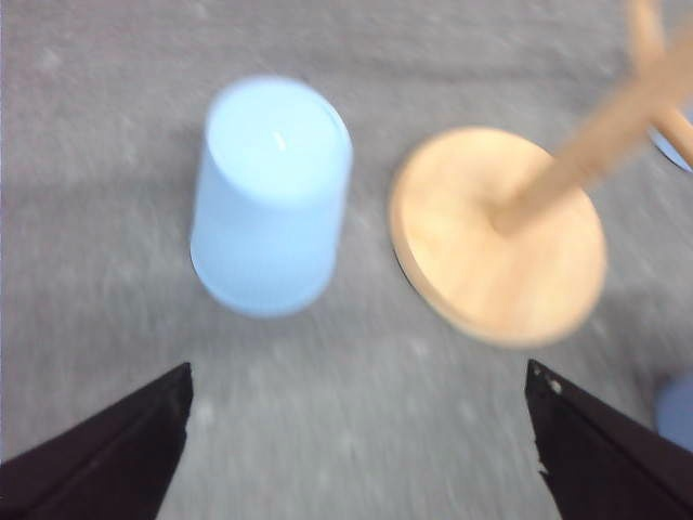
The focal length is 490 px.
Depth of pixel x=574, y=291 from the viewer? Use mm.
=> From the lens, pixel x=574, y=291 is about 323 mm away.
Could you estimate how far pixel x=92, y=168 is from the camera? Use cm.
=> From where the picture was taken, pixel x=92, y=168 is about 29.3 cm away.
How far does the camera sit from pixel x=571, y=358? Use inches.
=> The camera sees pixel x=571, y=358 at a depth of 12.5 in.
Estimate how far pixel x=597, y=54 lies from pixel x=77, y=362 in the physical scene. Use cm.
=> Pixel x=77, y=362 and pixel x=597, y=54 sit about 46.0 cm from each other.
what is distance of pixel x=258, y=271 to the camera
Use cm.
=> Pixel x=258, y=271 appears at a camera distance of 24.3 cm.
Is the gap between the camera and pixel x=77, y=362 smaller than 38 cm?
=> Yes.
